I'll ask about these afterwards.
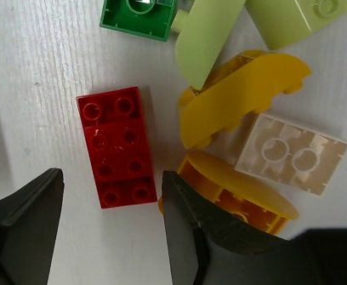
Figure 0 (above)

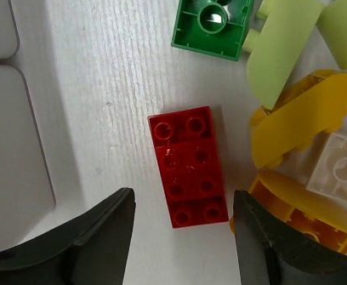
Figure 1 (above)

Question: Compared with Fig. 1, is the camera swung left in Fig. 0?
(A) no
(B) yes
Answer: A

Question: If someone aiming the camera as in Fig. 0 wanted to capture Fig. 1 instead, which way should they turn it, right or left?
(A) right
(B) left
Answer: B

